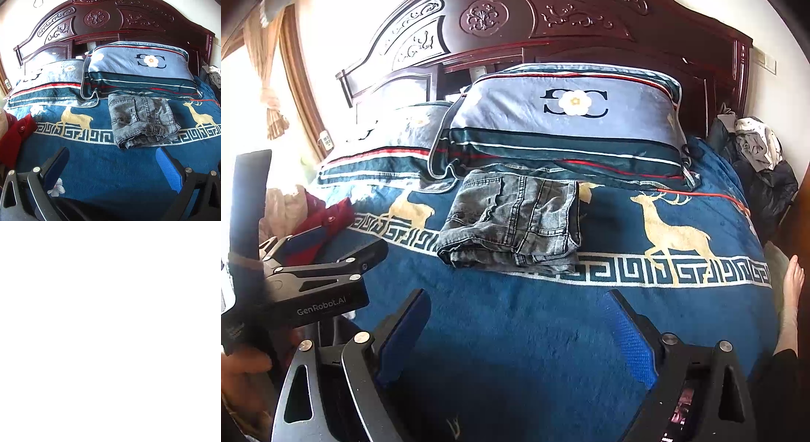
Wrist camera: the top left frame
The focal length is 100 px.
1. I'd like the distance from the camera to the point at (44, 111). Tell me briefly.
I'd say 46.3 cm.
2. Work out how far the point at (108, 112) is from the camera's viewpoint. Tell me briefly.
Roughly 42.6 cm.
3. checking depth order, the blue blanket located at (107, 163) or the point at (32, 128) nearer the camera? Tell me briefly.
Should be the blue blanket located at (107, 163).
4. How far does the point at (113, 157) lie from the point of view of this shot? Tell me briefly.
27.6 cm or so.
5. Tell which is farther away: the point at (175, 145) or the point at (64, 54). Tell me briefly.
The point at (64, 54) sits farther back.
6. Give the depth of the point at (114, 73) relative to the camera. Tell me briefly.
52.0 cm or so.
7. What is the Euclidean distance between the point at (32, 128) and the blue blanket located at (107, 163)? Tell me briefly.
About 36.0 cm.
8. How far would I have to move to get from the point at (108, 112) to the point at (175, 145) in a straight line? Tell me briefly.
I'd say 29.0 cm.
